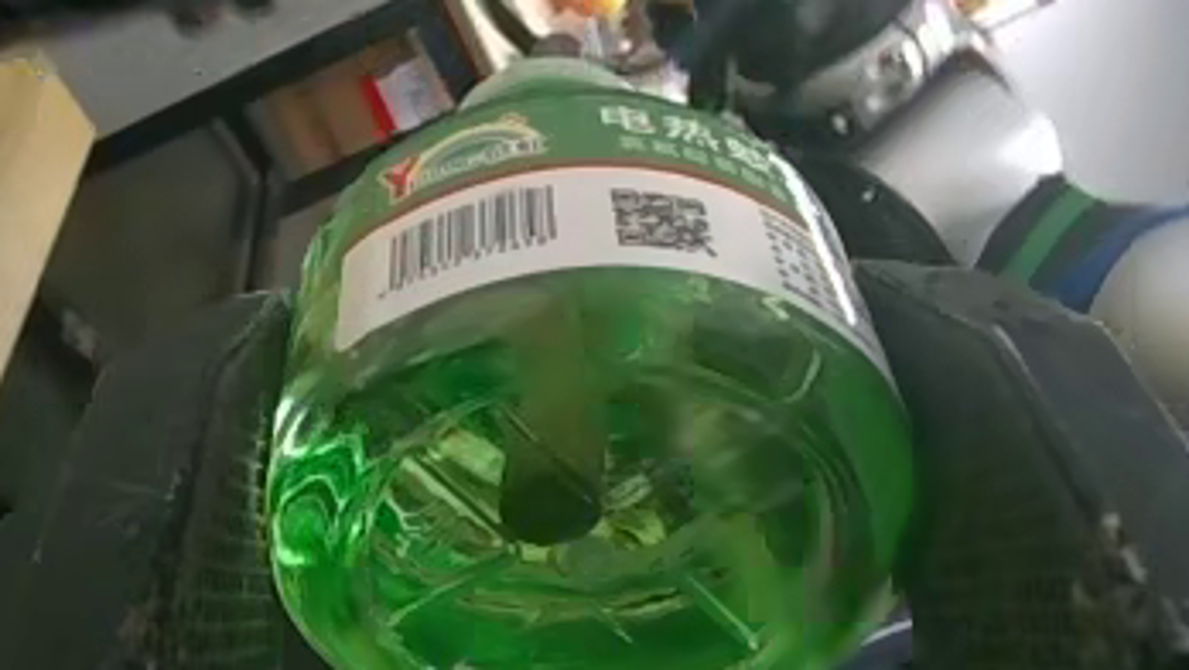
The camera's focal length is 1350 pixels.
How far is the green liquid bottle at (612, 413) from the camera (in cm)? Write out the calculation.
Actual span ≈ 4.2 cm
Opposite edges: (285, 355), (911, 466)
Span in pixels = √((911 − 285)² + (466 − 355)²) = 636 px
Distance = focal length × actual span ÷ span in pixels = 1350 × 4.2 ÷ 636 = 8.9 cm
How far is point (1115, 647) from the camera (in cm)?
6.4
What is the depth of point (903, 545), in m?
0.092
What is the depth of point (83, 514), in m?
0.071
